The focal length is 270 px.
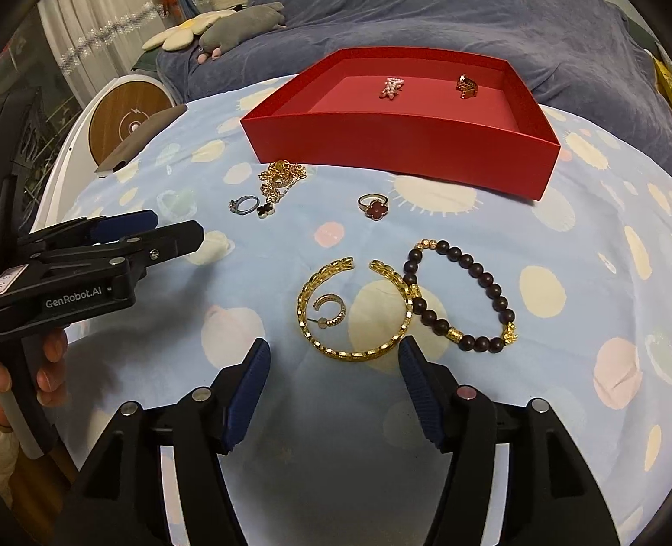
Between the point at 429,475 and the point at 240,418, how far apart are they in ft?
0.278

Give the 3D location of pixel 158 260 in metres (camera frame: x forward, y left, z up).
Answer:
(0.114, 0.090, 0.006)

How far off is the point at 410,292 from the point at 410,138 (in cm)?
9.9

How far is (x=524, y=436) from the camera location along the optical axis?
5.3 cm

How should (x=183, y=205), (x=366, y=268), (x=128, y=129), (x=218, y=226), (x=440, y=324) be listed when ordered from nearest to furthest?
(x=440, y=324), (x=366, y=268), (x=218, y=226), (x=183, y=205), (x=128, y=129)

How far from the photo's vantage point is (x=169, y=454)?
10.4cm

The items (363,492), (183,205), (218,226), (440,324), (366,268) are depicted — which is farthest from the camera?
(183,205)

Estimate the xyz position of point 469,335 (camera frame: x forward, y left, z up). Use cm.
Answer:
(11.4, -6.4, -3.0)

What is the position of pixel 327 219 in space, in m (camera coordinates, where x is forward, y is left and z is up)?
(0.172, 0.005, 0.035)

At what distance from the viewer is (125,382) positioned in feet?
0.433

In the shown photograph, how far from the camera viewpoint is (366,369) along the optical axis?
11.9cm

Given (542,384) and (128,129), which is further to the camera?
(128,129)

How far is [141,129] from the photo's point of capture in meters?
0.400

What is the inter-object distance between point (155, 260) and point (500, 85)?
1.350 ft

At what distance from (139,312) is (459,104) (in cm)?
36.5

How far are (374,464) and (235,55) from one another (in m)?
1.183

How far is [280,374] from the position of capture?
0.124m

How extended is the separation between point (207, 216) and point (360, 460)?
0.663 feet

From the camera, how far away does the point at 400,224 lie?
0.160 meters

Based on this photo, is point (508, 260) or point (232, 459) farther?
point (508, 260)

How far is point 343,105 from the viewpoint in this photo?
0.262 m

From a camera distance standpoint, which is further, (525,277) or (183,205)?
(183,205)

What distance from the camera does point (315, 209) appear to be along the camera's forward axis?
17.9 cm
